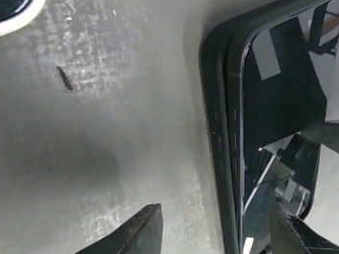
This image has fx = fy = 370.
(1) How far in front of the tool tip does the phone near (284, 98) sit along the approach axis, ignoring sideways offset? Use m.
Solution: 0.055 meters
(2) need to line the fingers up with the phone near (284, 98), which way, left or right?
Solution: right
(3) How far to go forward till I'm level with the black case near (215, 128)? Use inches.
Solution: 1.5 inches
